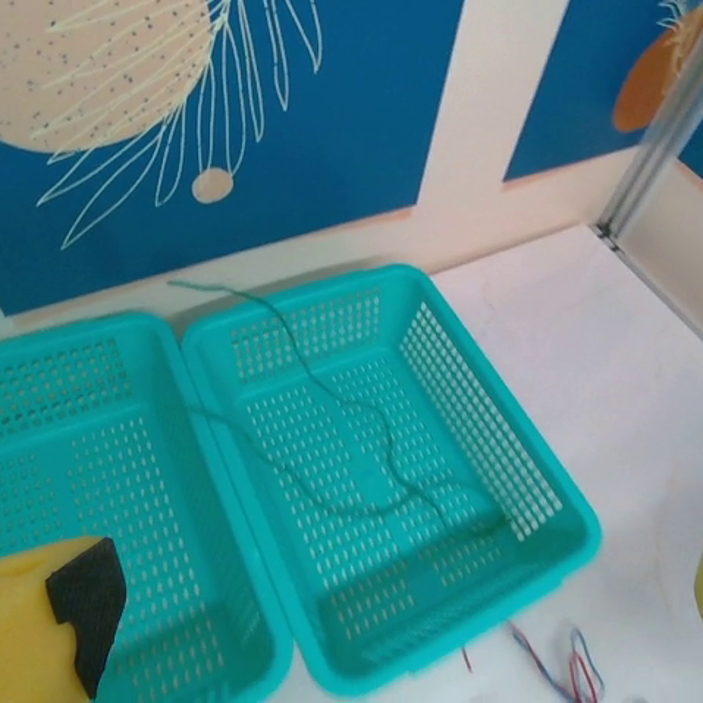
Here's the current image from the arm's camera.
Query: The teal basket @ (480, 526) less wide than 0.4 m?
Result: yes
